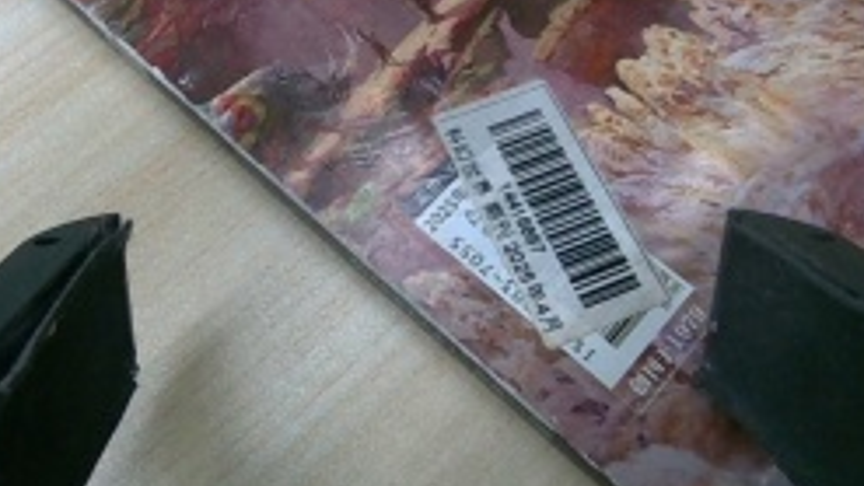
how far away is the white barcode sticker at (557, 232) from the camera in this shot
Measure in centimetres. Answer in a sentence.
The camera is separated from the white barcode sticker at (557, 232) by 11.1 cm.
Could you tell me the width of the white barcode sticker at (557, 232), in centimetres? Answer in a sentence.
From the image, the width of the white barcode sticker at (557, 232) is estimated at 1.9 cm.
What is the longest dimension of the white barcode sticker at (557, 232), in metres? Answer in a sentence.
From one end to the other, the white barcode sticker at (557, 232) is roughly 0.039 m.
